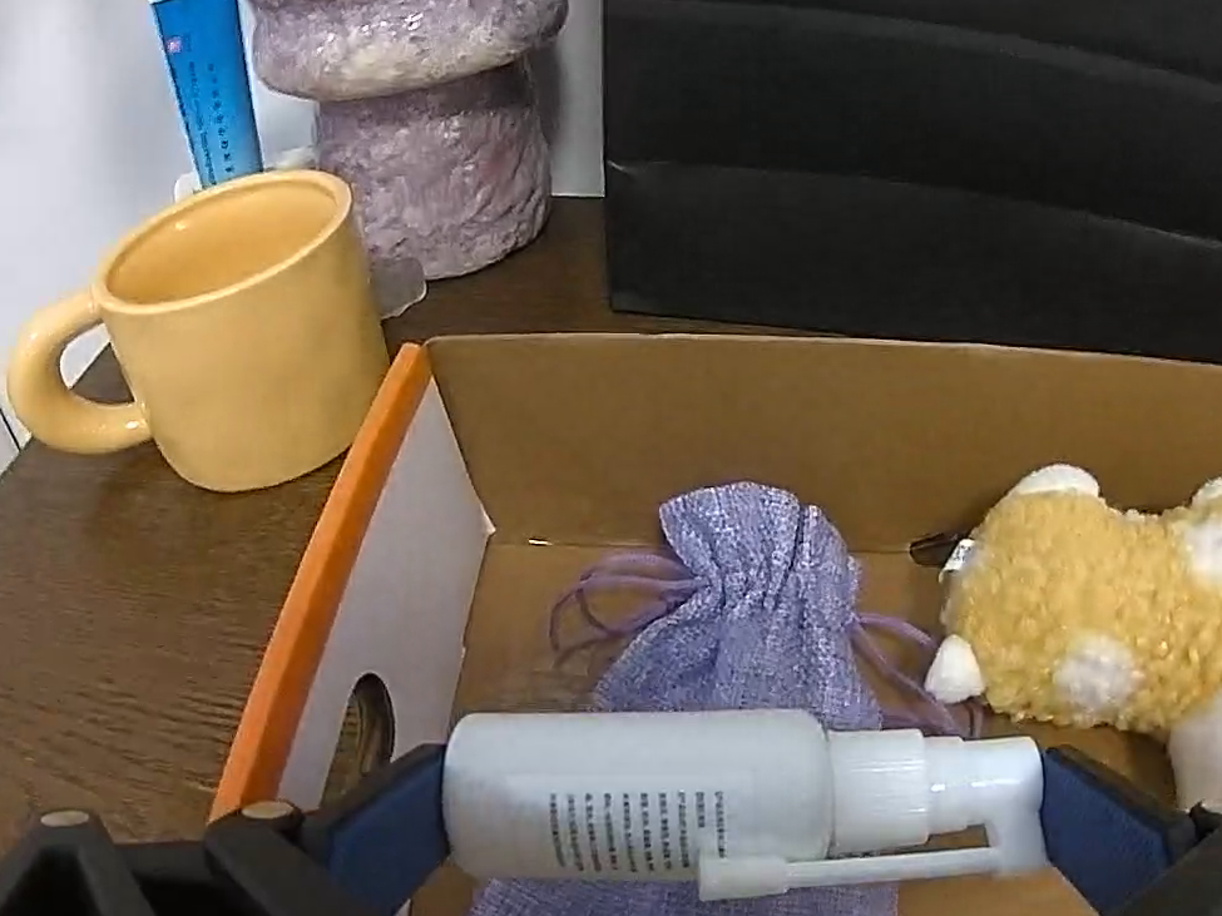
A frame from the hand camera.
Query: To tow the yellow mug closer to the centre of the photo, which side of it should the rope be tied to, left or right?
Result: Right.
Query: If the camera were focused on the white spray bottle seen at [633, 792], would switching to the yellow mug mean focusing nearer?
Result: No.
Query: For the yellow plush toy to come early in a sideways sweep across the picture, which side should the sweep start on, right or left?
Result: Right.
Query: To put the yellow plush toy at the image centre by sliding the object itself, should it move right or left?
Result: Left.
Query: On a mirror-reversed display of this view, which side of the yellow mug would the white spray bottle seen at [633, 792] show up on, left or right?
Result: Left.
